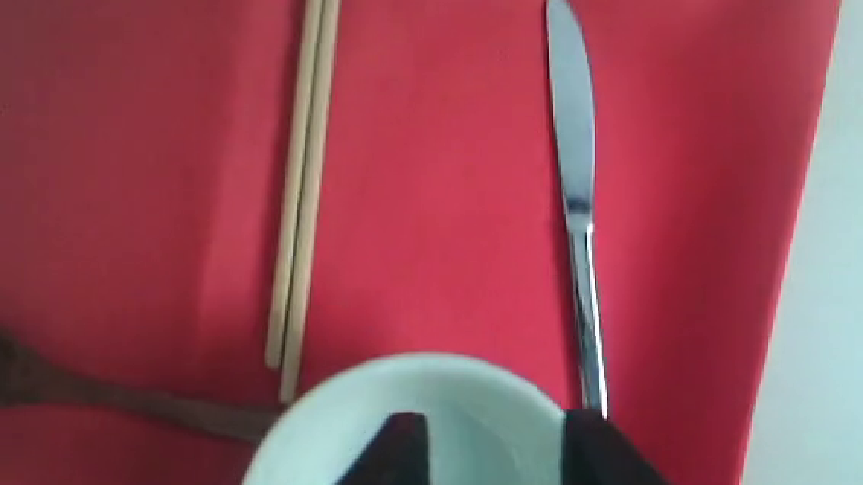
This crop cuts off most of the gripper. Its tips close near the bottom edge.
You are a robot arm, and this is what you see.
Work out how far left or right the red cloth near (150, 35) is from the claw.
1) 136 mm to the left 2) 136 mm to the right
1)
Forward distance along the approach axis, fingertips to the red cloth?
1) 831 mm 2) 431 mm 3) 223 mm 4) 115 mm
3)
